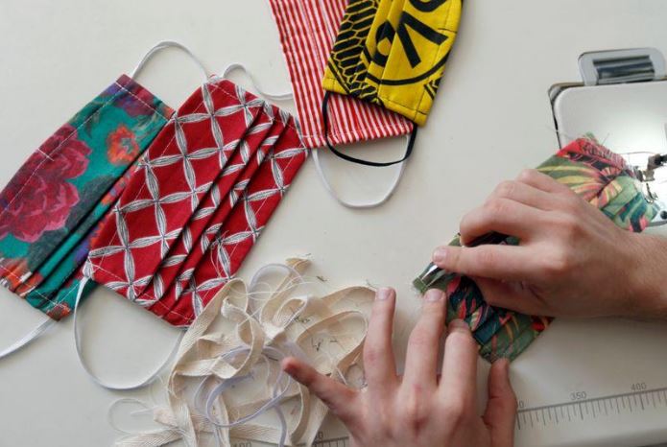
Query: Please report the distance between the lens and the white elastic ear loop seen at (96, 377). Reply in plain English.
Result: The white elastic ear loop seen at (96, 377) sits 61.3 cm from the camera.
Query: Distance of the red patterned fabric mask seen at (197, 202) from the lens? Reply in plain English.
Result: In camera coordinates, the red patterned fabric mask seen at (197, 202) has a depth of 63.0 cm.
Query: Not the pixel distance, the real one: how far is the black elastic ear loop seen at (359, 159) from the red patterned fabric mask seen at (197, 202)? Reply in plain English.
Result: Measured point to point, the black elastic ear loop seen at (359, 159) and the red patterned fabric mask seen at (197, 202) are 13.8 cm apart.
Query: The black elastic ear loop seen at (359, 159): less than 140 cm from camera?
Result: yes
